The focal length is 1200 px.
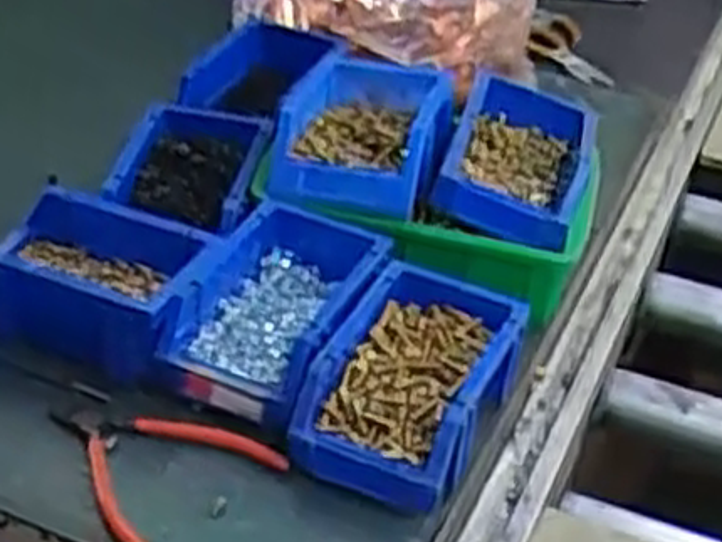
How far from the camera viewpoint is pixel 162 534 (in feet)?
2.302

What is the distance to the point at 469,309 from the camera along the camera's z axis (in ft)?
2.638

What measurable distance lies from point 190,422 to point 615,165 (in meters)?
0.592

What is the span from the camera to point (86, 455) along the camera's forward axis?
748mm

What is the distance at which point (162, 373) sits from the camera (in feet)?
2.555

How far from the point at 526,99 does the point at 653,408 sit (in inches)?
10.35

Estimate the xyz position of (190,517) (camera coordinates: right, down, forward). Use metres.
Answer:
(-0.103, 0.148, 0.712)

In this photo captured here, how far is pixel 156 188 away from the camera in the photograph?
918 millimetres

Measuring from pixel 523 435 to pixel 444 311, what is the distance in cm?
10.5

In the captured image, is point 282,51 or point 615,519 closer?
point 615,519

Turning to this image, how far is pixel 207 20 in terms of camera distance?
1.272 meters

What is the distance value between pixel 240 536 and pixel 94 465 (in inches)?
4.25

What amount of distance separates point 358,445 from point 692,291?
16.76 inches

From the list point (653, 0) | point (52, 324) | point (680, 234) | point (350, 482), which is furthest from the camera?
point (653, 0)

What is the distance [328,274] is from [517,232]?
0.139 metres

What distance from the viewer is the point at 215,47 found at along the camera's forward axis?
122.1cm

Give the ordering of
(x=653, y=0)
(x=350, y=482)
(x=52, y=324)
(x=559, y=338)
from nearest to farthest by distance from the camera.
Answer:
(x=350, y=482) < (x=52, y=324) < (x=559, y=338) < (x=653, y=0)

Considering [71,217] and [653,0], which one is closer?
[71,217]

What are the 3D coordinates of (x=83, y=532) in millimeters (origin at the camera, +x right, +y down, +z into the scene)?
(-162, 152, 687)

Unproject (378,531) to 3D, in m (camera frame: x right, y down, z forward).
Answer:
(0.011, 0.156, 0.711)

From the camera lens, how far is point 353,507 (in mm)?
722

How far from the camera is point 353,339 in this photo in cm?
76.6
